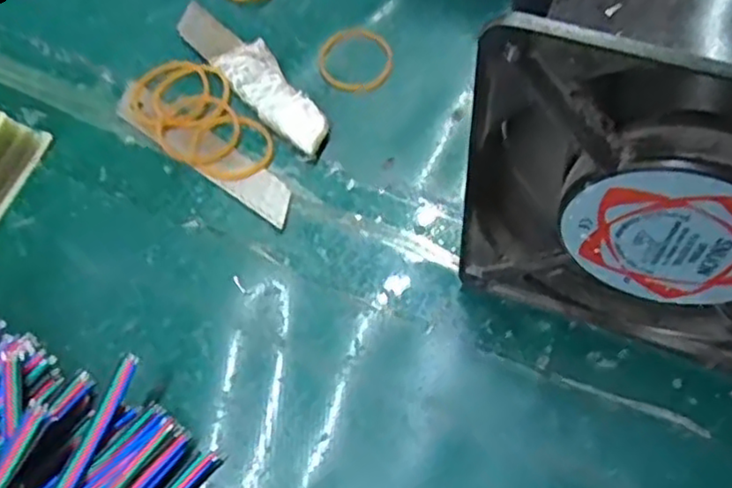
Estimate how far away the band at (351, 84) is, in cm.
29.1
